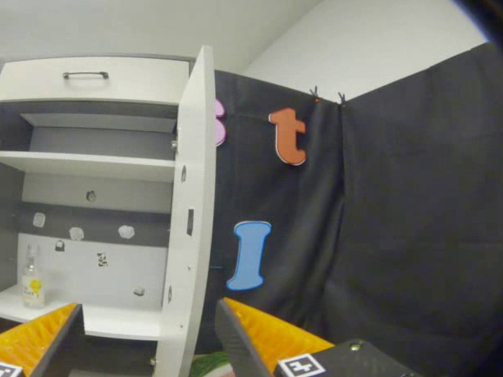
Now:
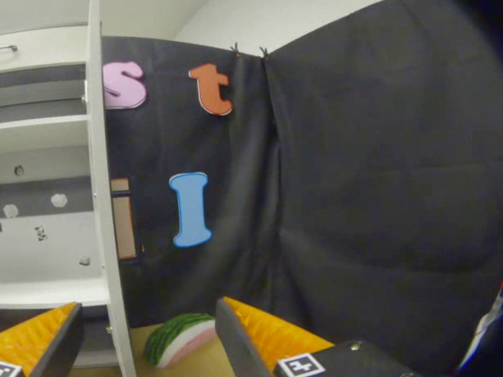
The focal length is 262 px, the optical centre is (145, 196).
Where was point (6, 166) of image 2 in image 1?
[79, 189]
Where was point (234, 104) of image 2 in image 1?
[308, 154]
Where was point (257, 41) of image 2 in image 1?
[335, 86]
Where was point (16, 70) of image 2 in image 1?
[106, 100]
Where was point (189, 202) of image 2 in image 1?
[249, 249]
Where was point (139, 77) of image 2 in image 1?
[220, 116]
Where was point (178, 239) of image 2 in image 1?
[231, 283]
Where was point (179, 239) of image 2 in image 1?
[232, 283]
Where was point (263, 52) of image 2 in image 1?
[341, 99]
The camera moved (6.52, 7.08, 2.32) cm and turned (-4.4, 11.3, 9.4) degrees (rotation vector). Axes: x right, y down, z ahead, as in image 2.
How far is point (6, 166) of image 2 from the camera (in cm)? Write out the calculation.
Match in image 1: (79, 189)
Lens distortion: too large to triangulate
Depth by eye ≈ 75.6 cm
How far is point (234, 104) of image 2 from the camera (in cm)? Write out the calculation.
Match in image 1: (308, 154)
Lens distortion: too large to triangulate
Depth by eye ≈ 104.8 cm
